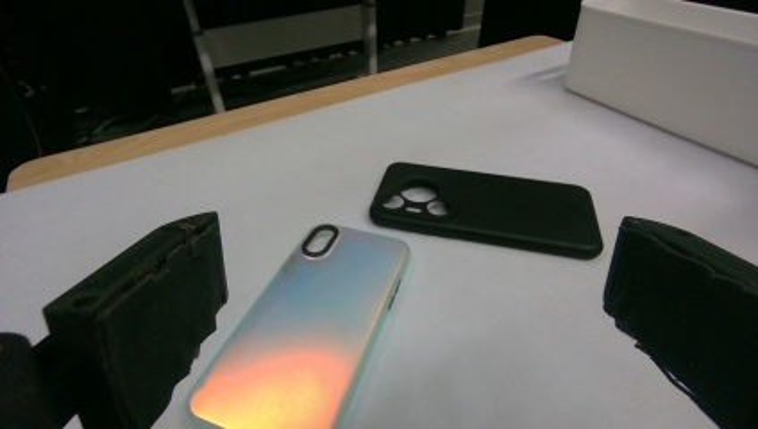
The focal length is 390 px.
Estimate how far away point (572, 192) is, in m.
0.30
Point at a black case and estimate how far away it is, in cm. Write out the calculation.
Location: (487, 208)
Endpoints: (378, 190), (597, 225)
Size in pixels = √((597 − 378)² + (225 − 190)²) = 222 px
Real size ≈ 16.1 cm
Distance = focal length × real size / size in pixels = 390 × 16.1 / 222 = 28.3 cm
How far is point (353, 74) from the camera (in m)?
2.11
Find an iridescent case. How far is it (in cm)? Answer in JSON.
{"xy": [313, 340], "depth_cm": 21.3}
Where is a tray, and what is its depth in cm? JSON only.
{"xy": [671, 72], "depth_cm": 36.5}
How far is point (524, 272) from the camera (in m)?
0.26
